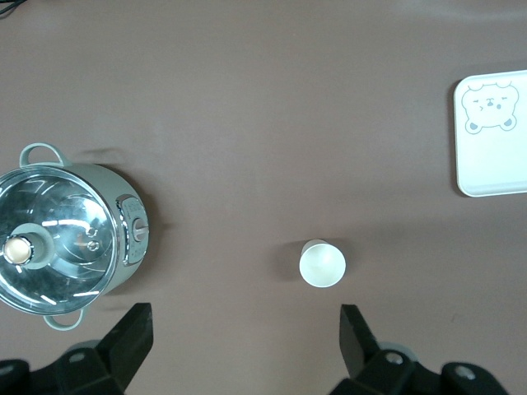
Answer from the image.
From this photo, how wide is the cup near (323, 262)? Measure in centimeters. Return JSON. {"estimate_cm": 7.6}
Tell me how far into the scene the cup near (323, 262) sits, measured from the camera. Measure in centimeters. Return JSON. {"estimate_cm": 54.0}
